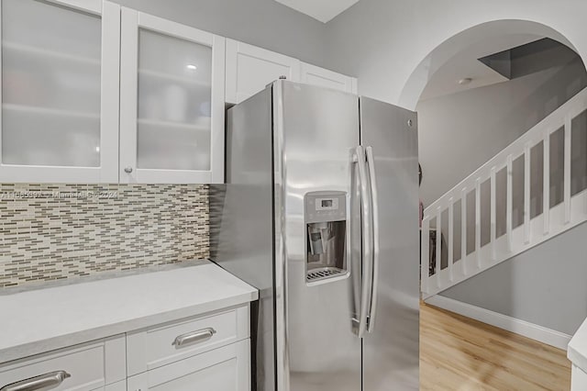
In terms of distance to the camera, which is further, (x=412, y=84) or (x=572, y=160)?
(x=572, y=160)

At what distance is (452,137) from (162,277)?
3.87 meters

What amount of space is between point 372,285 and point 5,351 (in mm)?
1315

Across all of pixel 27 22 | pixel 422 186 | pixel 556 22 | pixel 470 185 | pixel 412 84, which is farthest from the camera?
pixel 422 186

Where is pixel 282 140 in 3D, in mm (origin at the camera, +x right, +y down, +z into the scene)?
(-42, -219, 1238)

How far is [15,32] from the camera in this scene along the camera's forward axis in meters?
1.19

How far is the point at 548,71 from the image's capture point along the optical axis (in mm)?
3131

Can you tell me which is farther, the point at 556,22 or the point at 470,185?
the point at 470,185

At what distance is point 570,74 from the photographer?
2.99m

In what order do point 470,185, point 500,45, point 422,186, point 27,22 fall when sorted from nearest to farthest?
point 27,22
point 500,45
point 470,185
point 422,186

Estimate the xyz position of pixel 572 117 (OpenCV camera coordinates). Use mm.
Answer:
(2272, -630, 2514)

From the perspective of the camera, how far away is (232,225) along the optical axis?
1663 mm

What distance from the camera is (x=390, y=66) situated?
6.72 ft

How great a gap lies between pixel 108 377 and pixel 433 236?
11.7 feet

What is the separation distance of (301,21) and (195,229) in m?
1.76

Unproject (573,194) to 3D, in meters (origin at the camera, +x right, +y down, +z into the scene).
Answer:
(2.42, -0.01, 2.66)

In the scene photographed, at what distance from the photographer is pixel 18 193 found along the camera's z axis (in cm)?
142

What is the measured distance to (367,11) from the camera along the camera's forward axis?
7.22 ft

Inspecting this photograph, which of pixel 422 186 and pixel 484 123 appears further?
pixel 422 186

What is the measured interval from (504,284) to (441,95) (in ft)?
8.22

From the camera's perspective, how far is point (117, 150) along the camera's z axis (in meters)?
1.37

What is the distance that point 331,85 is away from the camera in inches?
83.8

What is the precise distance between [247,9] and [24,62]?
1.38m
